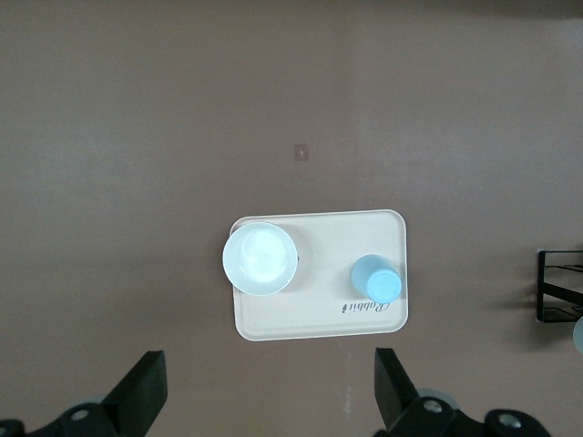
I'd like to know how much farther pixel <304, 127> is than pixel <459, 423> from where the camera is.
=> Around 50.8 cm, I think.
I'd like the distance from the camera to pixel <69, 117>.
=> About 59.3 cm.
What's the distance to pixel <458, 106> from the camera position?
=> About 61.4 cm.
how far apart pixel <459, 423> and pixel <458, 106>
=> approx 62.4 cm
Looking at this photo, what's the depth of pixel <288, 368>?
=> Approximately 63.3 cm.
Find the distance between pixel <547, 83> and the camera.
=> 61.6 cm.
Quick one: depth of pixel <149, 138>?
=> Depth: 60.0 cm.
